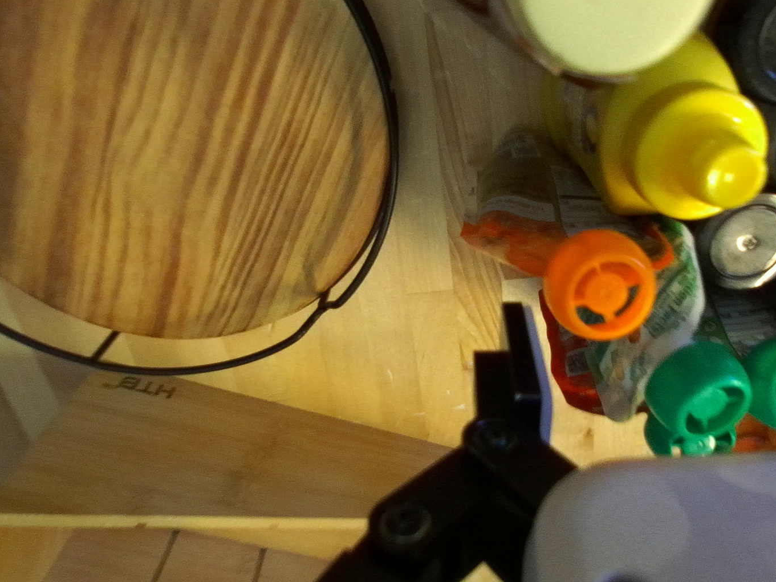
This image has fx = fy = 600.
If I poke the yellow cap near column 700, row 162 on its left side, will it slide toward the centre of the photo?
no
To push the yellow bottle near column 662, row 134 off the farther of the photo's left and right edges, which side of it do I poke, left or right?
right
